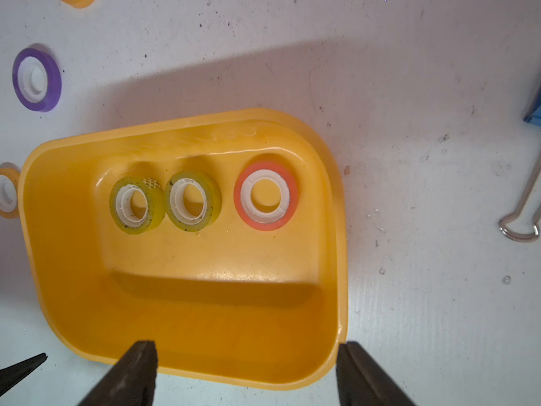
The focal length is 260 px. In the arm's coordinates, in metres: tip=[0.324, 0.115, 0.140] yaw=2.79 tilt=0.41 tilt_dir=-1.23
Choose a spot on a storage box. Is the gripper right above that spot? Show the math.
Storage box: pixel (181, 331)
Where the gripper would land: (298, 250)
Error right in the image: about -0.093 m
Error up in the image: about -0.067 m
Image right, in the arm's axes = (cos(yaw), sin(yaw)) = (cos(2.79), sin(2.79)) = (-0.939, 0.344)
Image up, in the arm's axes = (-sin(yaw), cos(yaw)) = (-0.344, -0.939)
Move = error right * image right + error up * image up = -0.093 * (-0.939, 0.344) + (-0.067) * (-0.344, -0.939) = (0.110, 0.031) m
Target = tip + move = (0.324, 0.115) + (0.110, 0.031) = (0.434, 0.146) m
Length of the move = sqrt(0.110^2 + 0.031^2) = 0.114 m
Lined up (within 0.02 m)? 0.114 >= 0.02, so no
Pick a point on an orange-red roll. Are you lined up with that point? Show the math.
Orange-red roll: pixel (266, 194)
Where the gripper would land: (298, 250)
Error right in the image: about -0.026 m
Error up in the image: about 0.043 m
Image right, in the arm's axes = (cos(yaw), sin(yaw)) = (cos(2.79), sin(2.79)) = (-0.939, 0.344)
Image up, in the arm's axes = (-sin(yaw), cos(yaw)) = (-0.344, -0.939)
Move = error right * image right + error up * image up = -0.026 * (-0.939, 0.344) + 0.043 * (-0.344, -0.939) = (0.010, -0.049) m
Target = tip + move = (0.324, 0.115) + (0.010, -0.049) = (0.334, 0.066) m
Length of the move = sqrt(0.010^2 + (-0.049)^2) = 0.050 m
Lined up (within 0.02 m)? 0.050 >= 0.02, so no
